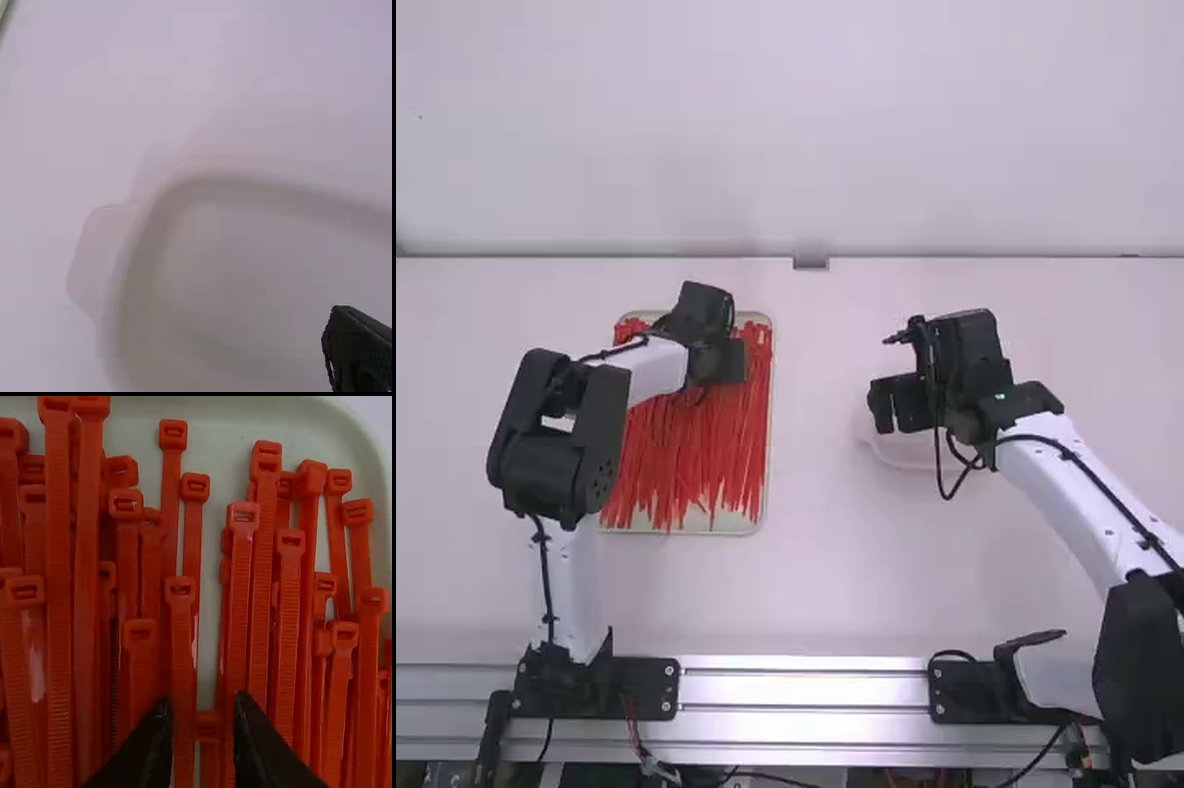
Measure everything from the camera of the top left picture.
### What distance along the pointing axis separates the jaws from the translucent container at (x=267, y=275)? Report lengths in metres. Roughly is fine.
0.12 metres.

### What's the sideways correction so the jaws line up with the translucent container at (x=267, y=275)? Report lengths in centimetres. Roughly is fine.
7 centimetres right.

